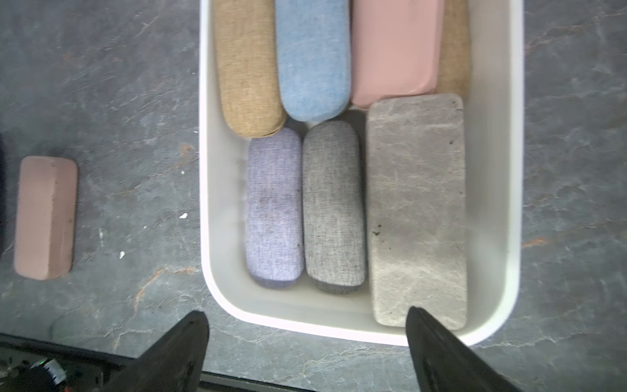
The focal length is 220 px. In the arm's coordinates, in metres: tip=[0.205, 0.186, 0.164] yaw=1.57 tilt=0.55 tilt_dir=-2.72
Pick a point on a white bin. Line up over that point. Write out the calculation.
White bin: at (203, 203)
Where the gripper would land: (338, 258)
Error right in the image ≈ -0.121 m
Error up in the image ≈ 0.046 m
Image right, in the arm's axes = (cos(yaw), sin(yaw)) = (cos(1.57), sin(1.57)) = (0.001, 1.000)
Image up, in the arm's axes = (-sin(yaw), cos(yaw)) = (-1.000, 0.001)
Move = error right × image right + error up × image up = -0.121 × (0.001, 1.000) + 0.046 × (-1.000, 0.001) = (-0.046, -0.121) m
Target = tip + move = (0.205, 0.186) + (-0.046, -0.121) = (0.159, 0.065) m
Distance to move = √((-0.046)² + (-0.121)²) = 0.129 m
Already lined up (within 0.02 m)? 0.129 ≥ 0.02, so no
